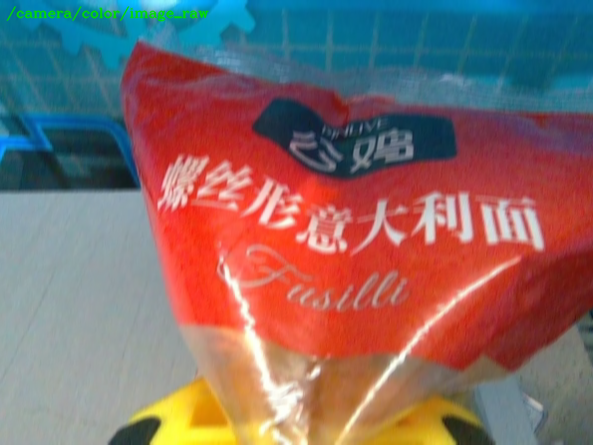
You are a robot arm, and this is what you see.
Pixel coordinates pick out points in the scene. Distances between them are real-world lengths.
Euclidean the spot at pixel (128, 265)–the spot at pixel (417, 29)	282 millimetres
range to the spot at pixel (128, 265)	220 millimetres
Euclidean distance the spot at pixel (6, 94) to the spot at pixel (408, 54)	405 millimetres
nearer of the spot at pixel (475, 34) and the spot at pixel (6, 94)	the spot at pixel (475, 34)
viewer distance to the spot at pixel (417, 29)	317 millimetres
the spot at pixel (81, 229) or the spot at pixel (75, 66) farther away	the spot at pixel (75, 66)
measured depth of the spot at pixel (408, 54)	333 millimetres
